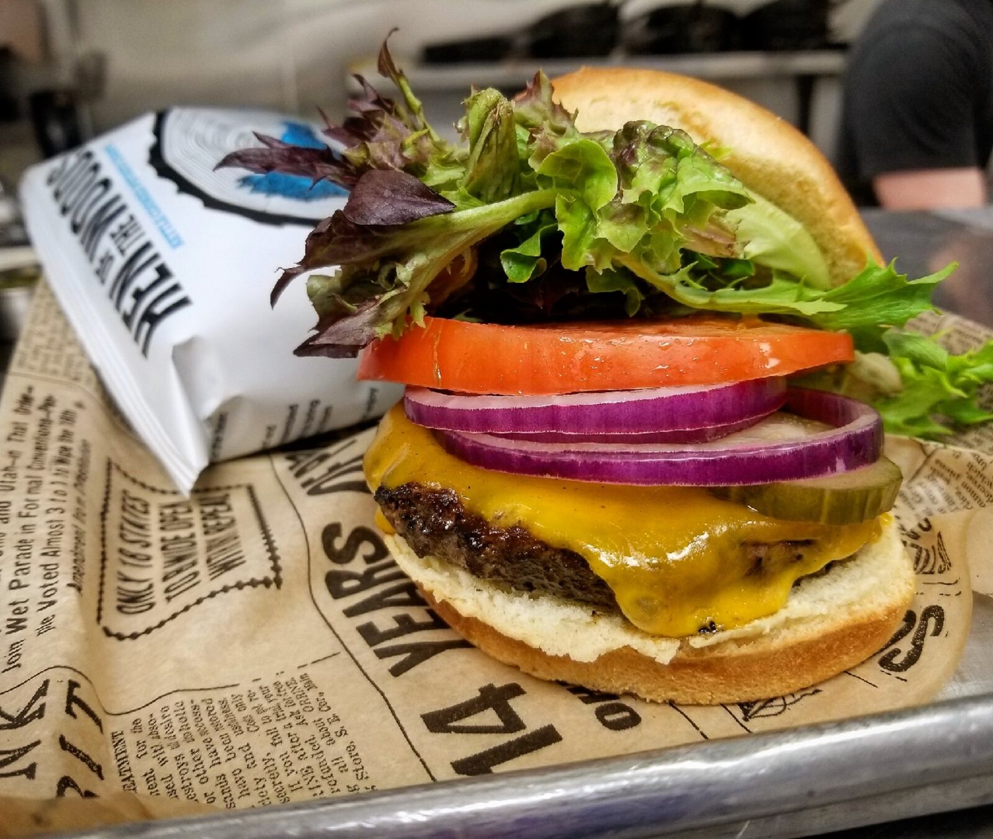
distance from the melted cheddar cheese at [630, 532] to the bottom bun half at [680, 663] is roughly 2.9 centimetres
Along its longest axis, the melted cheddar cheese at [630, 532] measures 9.7 centimetres.
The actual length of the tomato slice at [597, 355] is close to 10.1 centimetres.
